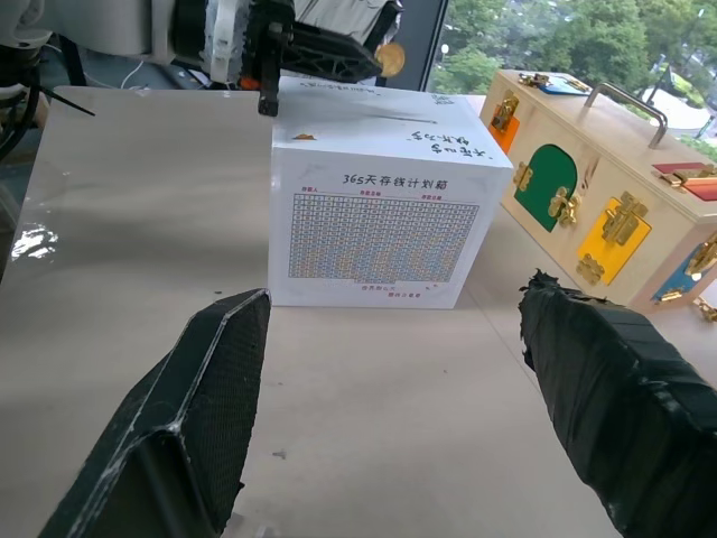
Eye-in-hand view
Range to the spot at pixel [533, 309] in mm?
98
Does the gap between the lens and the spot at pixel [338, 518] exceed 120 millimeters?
yes
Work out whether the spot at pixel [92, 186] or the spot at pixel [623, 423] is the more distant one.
spot at pixel [92, 186]
